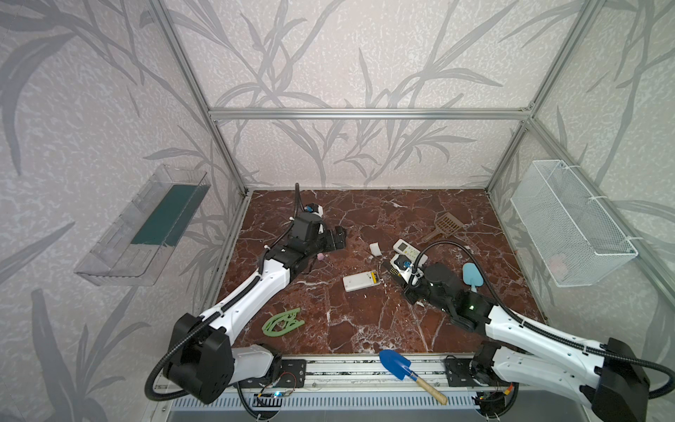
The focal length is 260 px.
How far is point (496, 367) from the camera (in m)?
0.623
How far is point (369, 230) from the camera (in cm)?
109.8
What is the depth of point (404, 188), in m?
1.264
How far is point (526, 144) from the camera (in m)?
1.044
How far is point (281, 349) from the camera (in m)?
0.803
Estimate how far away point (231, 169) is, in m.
1.146
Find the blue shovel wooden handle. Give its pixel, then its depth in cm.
(397, 365), 76.8 cm
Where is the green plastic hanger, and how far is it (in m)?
(282, 323), 0.853 m
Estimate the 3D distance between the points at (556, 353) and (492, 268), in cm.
54.5
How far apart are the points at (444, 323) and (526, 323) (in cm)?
38.1
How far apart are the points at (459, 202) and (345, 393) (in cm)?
89.7
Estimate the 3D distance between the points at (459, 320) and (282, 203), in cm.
89.1
